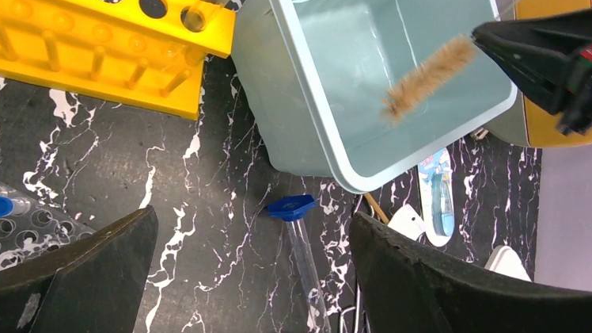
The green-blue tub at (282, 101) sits 31.0 cm from the camera.
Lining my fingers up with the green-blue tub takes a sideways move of 2.7 cm to the right.
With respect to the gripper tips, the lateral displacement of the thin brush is 13.8 cm to the right.
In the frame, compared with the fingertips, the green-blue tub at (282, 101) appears higher.
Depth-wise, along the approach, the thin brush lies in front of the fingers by 15.0 cm.
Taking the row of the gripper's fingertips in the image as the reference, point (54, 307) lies below it.
